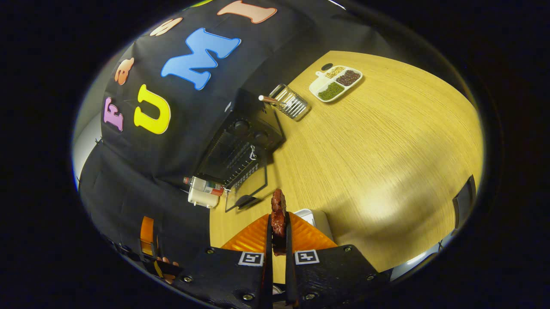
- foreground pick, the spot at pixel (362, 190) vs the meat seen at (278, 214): The meat seen at (278, 214)
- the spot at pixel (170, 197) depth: 99cm
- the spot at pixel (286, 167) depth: 35cm
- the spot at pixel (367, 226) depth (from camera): 14cm
